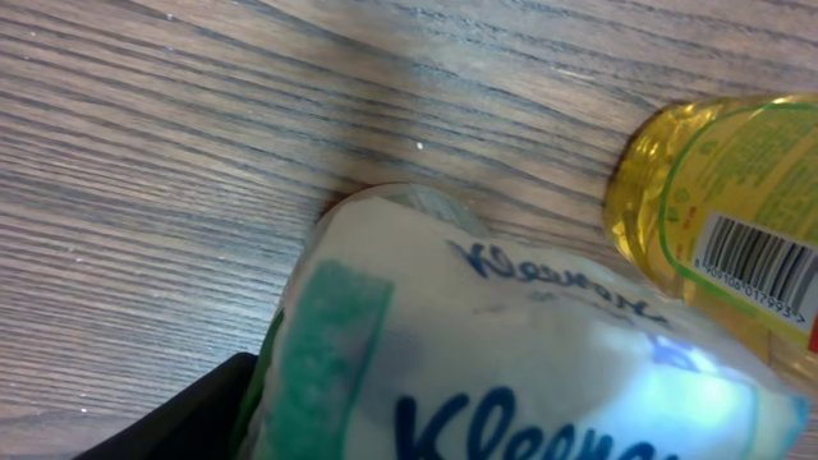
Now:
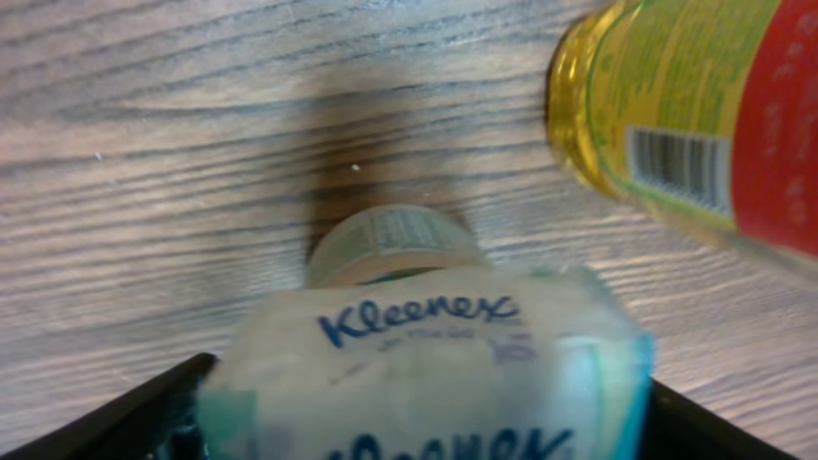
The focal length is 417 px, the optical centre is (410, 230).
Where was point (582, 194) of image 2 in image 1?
[609, 264]
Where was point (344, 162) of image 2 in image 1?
[409, 136]
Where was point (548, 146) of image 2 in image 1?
[602, 206]
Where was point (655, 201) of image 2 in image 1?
[706, 290]
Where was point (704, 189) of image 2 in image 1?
[787, 297]
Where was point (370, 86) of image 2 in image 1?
[468, 74]
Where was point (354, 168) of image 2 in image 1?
[418, 145]
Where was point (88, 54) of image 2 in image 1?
out of view
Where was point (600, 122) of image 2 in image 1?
[677, 199]
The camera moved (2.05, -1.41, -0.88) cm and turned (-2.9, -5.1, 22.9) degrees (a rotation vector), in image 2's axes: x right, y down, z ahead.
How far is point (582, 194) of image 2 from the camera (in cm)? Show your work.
In image 1: (609, 264)
Lens distortion: small
Corrected for the turn = (609, 264) rotated by (2.9, 5.1, -22.9) degrees = (649, 153)
Disparity in x = 649 - 582 = 67 px
Pixels from centre = 649 - 410 = 239 px
Depth = (focal length * move right - pixels from centre * move ahead) / disparity = (417 * 2.05 - 239 * (-0.88)) / 67 = (854.85 - (-210.32)) / 67 = 1065.17 / 67 = 15.9 cm
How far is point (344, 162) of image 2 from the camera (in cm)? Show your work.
In image 1: (409, 136)
Lens distortion: small
Corrected for the turn = (409, 136) rotated by (2.9, 5.1, -22.9) degrees = (404, 115)
Disparity in x = 404 - 344 = 60 px
Pixels from centre = 404 - 410 = -6 px
Depth = (focal length * move right - pixels from centre * move ahead) / disparity = (417 * 2.05 - (-6) * (-0.88)) / 60 = (854.85 - 5.28) / 60 = 849.57 / 60 = 14.2 cm
